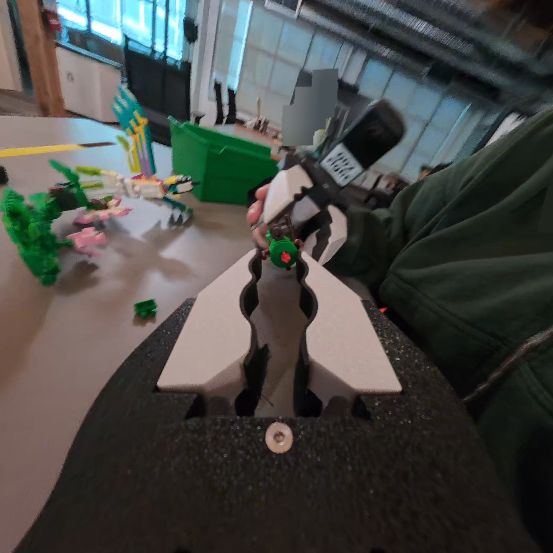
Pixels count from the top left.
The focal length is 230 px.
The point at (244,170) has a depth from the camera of 44.6 cm.
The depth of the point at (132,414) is 5.7 cm.
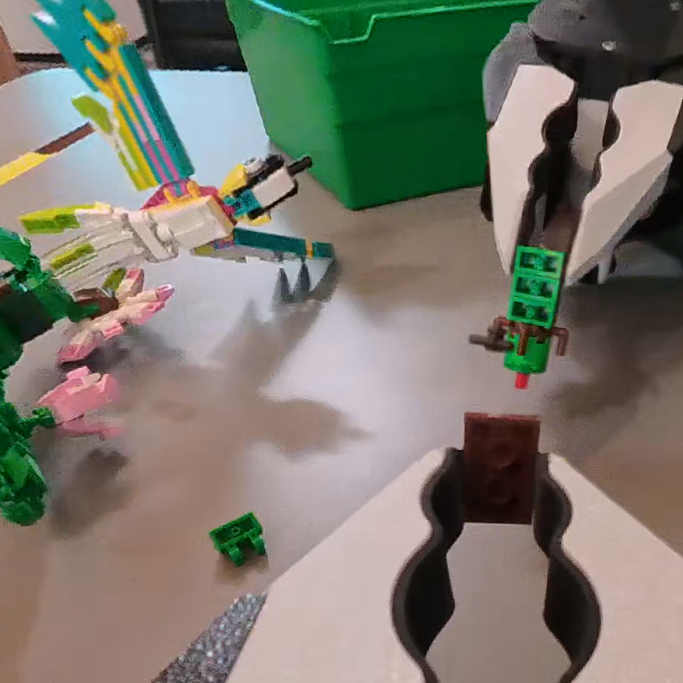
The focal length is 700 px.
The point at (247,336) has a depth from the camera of 37.4 cm.
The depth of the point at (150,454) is 29.8 cm.
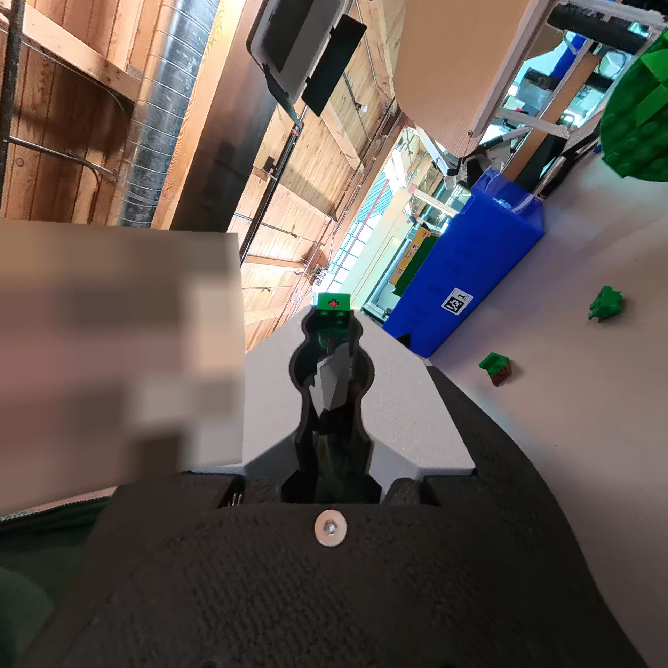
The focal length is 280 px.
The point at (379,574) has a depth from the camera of 4.5 cm.
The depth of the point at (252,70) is 207.7 cm.
